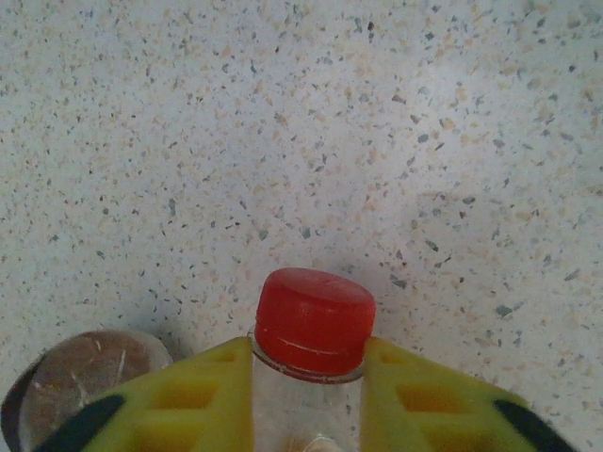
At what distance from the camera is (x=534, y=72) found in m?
0.107

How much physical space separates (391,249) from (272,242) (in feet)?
0.143

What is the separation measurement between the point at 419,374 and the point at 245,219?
8.9cm

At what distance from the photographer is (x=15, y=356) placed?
192 millimetres

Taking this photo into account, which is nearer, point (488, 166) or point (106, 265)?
point (488, 166)

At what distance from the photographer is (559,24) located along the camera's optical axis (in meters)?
0.105

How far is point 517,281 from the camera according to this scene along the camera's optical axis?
0.109m

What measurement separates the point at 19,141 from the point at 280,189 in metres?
0.153

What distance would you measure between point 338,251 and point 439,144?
0.159 ft

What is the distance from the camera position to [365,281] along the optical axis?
0.411ft

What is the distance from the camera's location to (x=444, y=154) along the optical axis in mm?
116

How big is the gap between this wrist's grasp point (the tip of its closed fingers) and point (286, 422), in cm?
5.8

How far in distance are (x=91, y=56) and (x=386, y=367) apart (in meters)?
0.187

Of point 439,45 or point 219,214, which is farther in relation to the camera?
point 219,214

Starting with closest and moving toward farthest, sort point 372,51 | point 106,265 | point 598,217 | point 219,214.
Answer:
point 598,217 < point 372,51 < point 219,214 < point 106,265

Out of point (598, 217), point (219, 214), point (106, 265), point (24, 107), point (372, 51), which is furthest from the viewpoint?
point (24, 107)

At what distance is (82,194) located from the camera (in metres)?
0.174

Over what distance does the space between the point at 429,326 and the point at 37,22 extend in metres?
0.232

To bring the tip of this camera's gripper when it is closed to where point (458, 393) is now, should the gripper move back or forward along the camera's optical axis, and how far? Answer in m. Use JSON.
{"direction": "back", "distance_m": 0.027}

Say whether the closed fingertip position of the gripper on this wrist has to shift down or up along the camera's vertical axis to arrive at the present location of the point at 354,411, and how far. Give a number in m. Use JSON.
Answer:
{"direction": "down", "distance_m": 0.031}

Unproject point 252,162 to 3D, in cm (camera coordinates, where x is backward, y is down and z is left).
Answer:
(-14.1, -2.4, 1.9)

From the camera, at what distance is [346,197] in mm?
128

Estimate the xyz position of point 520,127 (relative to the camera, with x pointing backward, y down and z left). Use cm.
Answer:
(-10.8, -2.9, -6.5)

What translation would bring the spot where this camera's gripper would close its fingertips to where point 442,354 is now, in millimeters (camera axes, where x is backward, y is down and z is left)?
(-23, 7, -44)

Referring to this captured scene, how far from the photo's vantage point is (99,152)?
170 millimetres

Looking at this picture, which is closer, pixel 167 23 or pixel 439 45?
pixel 439 45

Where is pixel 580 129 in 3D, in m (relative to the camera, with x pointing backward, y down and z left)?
(-0.103, -0.027, -0.079)
